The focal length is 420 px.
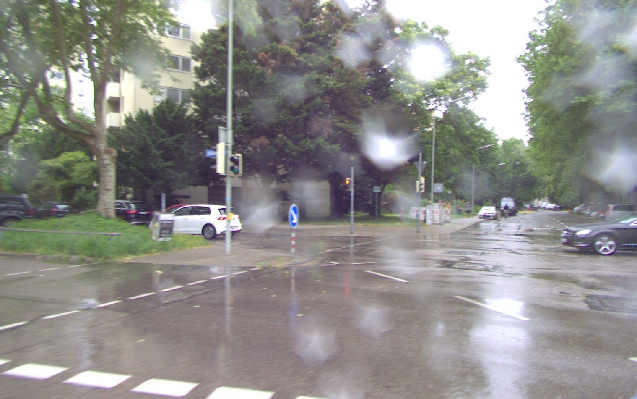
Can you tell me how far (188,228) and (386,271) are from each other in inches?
424

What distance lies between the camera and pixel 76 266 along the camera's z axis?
9.92 metres

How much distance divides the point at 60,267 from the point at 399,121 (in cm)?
2480

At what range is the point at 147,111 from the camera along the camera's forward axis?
29369mm

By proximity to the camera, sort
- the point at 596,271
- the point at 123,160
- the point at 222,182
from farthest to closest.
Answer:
the point at 222,182
the point at 123,160
the point at 596,271

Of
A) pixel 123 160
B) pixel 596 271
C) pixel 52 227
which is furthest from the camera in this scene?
pixel 123 160

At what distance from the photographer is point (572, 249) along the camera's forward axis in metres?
14.3

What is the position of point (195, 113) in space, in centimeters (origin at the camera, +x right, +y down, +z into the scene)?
(-863, -578, 2878)

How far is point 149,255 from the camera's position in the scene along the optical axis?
11683 millimetres

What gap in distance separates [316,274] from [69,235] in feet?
23.7

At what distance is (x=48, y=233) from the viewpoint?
1196 centimetres

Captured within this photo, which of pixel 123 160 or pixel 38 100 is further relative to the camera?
pixel 123 160

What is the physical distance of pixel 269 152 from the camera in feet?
84.3

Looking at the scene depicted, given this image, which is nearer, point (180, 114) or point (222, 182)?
point (180, 114)

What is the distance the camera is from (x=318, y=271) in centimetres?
1152

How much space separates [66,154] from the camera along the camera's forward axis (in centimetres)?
4881

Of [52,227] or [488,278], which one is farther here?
[52,227]

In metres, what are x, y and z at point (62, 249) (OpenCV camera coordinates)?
(-7.48, 1.40, 11.82)

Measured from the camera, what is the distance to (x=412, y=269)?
32.2 ft

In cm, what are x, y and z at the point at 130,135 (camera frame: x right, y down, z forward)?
(-1297, -425, 2810)

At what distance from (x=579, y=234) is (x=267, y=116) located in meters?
17.0

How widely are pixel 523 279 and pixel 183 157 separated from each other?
24.8 m

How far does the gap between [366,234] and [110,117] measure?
2981cm
